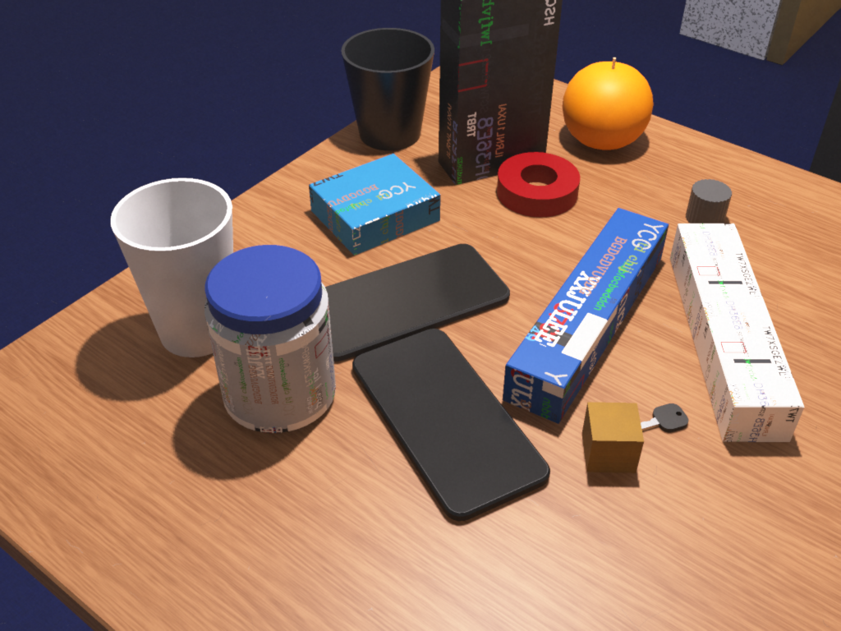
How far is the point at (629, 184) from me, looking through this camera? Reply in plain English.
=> Looks like 84.7 centimetres.
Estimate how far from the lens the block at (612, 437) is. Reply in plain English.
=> Depth: 59.5 centimetres.
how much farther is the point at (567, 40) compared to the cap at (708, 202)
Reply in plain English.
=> That's about 201.1 centimetres.
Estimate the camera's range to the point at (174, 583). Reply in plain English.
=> I'd say 55.6 centimetres.
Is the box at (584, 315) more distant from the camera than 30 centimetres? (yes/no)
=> Yes.
